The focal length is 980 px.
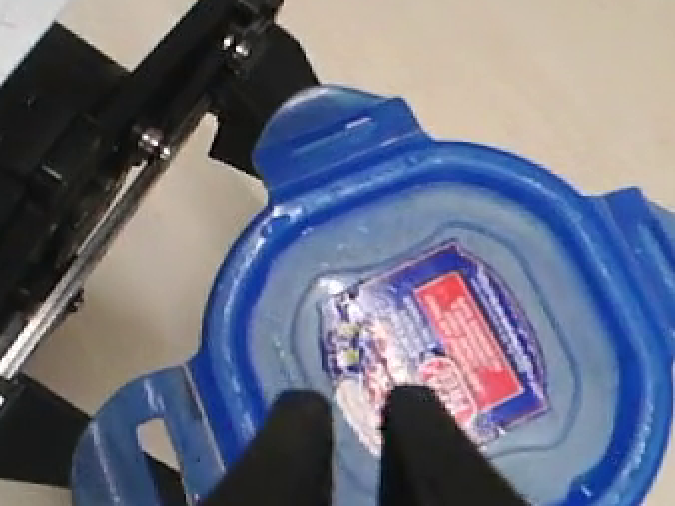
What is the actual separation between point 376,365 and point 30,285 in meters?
0.070

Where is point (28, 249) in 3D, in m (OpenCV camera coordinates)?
(-0.060, -0.001, 0.190)

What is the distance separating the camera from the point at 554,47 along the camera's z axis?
1.367ft

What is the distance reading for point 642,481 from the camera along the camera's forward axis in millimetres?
179

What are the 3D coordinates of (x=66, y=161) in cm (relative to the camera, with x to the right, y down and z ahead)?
(-5.3, -1.8, 19.3)

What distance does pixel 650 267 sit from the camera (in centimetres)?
19.5

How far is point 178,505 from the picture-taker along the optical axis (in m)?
0.187

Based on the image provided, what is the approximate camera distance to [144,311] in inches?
14.40

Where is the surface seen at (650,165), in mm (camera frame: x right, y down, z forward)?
(126, -35, 398)

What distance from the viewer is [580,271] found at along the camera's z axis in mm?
193

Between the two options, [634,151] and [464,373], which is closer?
[464,373]

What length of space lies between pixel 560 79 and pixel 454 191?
0.761 ft

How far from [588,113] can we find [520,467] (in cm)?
25.6

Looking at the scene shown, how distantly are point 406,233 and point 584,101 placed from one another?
0.239 meters

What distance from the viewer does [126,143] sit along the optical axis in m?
0.203

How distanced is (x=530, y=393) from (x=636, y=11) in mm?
290

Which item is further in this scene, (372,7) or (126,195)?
(372,7)

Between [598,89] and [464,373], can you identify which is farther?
[598,89]

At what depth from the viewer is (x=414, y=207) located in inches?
7.73

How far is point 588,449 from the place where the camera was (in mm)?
181
